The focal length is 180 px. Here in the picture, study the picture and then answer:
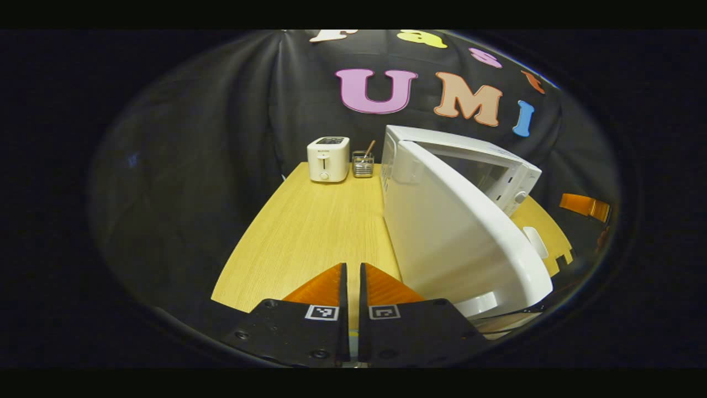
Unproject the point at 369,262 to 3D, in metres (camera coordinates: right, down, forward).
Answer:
(0.031, 0.134, 0.323)

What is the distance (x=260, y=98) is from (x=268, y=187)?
1.562 ft

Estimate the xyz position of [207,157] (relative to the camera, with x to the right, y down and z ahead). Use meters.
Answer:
(-0.459, -0.157, 0.394)

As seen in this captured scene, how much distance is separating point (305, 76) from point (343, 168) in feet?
1.629

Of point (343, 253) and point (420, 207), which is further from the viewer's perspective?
point (343, 253)

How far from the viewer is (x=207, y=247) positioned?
0.423 metres

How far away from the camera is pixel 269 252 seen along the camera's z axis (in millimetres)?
324

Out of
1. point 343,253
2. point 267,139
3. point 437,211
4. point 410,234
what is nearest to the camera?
point 437,211

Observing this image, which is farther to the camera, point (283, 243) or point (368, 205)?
point (368, 205)

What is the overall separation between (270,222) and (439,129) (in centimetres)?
71.6

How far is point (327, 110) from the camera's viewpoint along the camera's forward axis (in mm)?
632

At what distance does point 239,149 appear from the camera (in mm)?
536

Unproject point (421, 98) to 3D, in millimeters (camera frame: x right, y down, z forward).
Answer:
(262, -456, 534)

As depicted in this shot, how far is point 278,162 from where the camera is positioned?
2.584 feet

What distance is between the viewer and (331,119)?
655mm

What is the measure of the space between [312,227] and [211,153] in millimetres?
432

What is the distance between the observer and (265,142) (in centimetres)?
67.2

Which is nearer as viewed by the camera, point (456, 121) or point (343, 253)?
point (343, 253)

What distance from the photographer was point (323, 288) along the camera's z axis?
9.5cm

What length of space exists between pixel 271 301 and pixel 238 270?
29.1 centimetres

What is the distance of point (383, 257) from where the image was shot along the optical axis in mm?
335

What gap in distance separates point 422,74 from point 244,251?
0.856m

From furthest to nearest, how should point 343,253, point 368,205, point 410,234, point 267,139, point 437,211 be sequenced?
1. point 267,139
2. point 368,205
3. point 343,253
4. point 410,234
5. point 437,211
